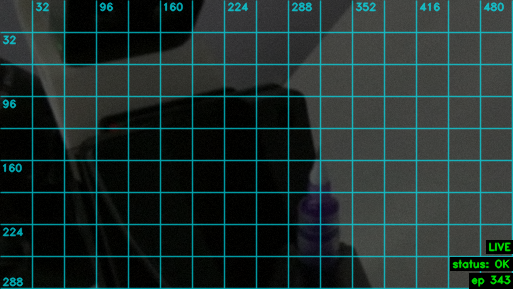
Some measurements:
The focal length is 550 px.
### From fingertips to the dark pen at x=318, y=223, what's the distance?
3.1cm

